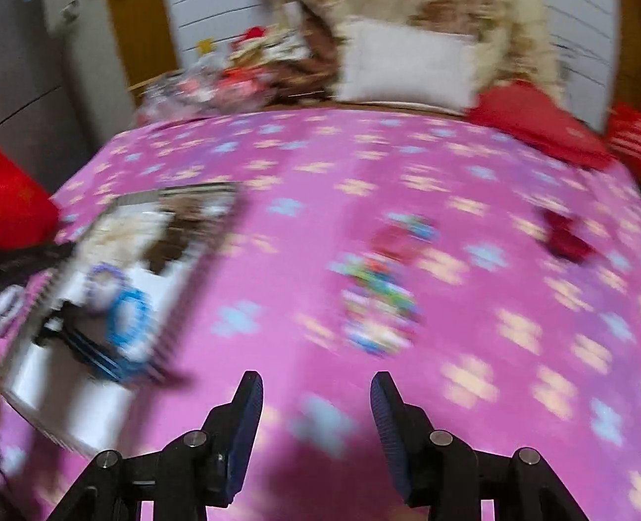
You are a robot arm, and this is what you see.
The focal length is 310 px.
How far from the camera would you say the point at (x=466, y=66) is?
roughly 30.0 inches
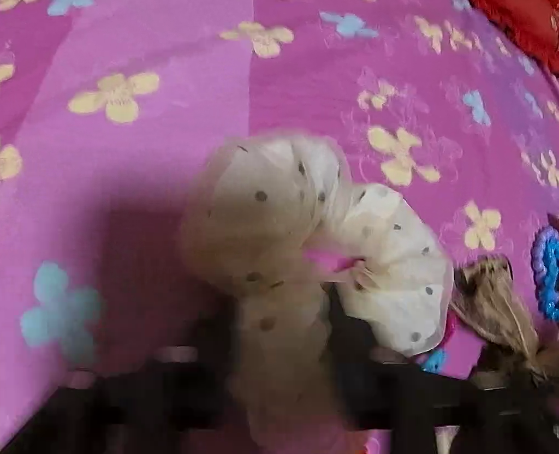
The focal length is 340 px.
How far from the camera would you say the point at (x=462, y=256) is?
roughly 6.8 inches
